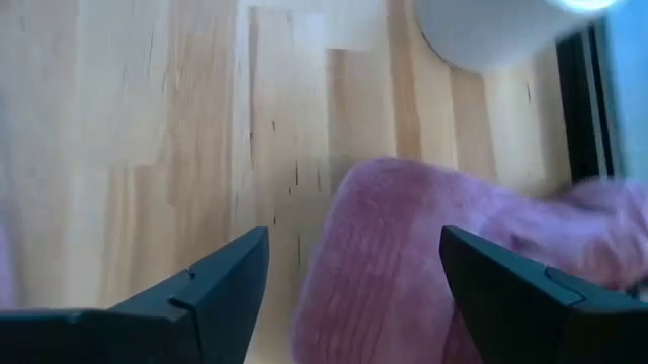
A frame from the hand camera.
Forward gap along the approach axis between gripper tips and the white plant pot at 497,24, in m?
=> 0.099 metres
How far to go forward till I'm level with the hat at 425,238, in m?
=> 0.049 metres
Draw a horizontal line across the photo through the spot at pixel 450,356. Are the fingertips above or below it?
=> above
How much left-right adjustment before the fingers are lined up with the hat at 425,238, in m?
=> 0.038 metres to the right
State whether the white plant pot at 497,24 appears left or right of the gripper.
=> right
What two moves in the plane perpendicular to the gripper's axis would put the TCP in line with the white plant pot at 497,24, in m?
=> 0.080 metres to the right; 0.075 metres up
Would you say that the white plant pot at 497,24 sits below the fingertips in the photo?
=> no
